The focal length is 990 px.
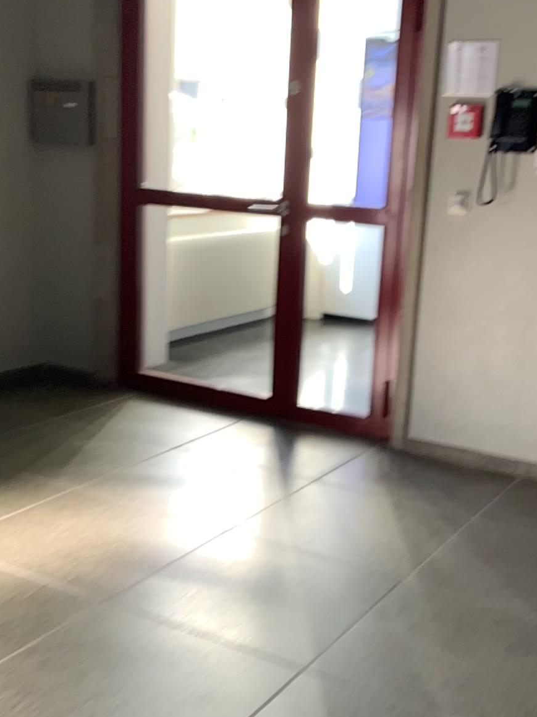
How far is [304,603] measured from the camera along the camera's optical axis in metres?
3.05

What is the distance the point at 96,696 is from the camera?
2.50 meters

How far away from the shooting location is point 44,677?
2.57 meters

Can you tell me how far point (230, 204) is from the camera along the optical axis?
16.4ft

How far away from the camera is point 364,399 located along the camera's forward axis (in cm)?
487

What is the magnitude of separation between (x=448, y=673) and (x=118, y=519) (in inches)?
56.8

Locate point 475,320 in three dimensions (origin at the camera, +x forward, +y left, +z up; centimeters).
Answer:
(435, -91, 17)

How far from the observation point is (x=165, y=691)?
8.30ft

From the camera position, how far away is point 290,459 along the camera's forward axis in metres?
4.43

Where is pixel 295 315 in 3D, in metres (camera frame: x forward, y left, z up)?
(4.85, -0.13, 0.21)

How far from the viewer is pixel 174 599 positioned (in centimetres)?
304

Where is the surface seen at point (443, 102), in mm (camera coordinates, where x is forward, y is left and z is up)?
(4255, -744, 1087)

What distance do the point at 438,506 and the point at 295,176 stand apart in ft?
5.70

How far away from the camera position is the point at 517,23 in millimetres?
4046
